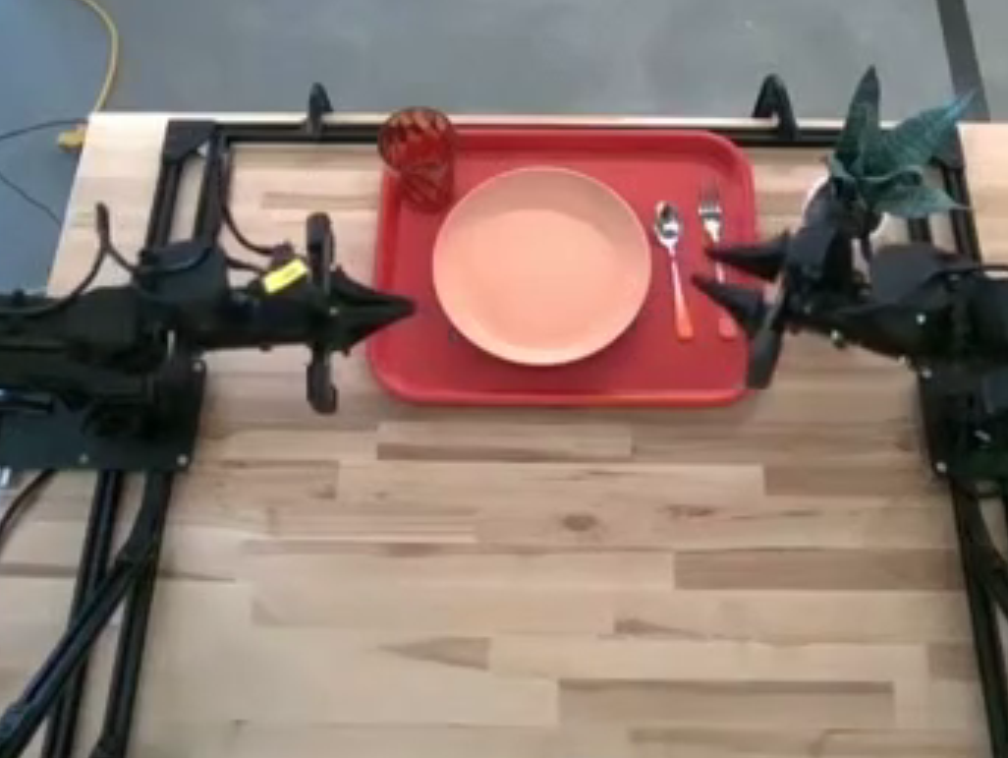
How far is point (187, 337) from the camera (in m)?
0.828
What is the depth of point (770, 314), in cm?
81.4
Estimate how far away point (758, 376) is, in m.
0.786
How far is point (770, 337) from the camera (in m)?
0.778
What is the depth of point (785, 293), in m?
0.814
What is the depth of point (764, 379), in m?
0.787
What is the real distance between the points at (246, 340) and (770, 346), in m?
0.456
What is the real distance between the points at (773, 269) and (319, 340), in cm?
41.2
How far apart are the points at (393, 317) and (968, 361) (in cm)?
49.0
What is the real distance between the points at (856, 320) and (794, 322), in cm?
5.4
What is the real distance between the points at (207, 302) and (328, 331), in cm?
11.0
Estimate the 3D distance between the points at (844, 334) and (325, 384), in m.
0.445
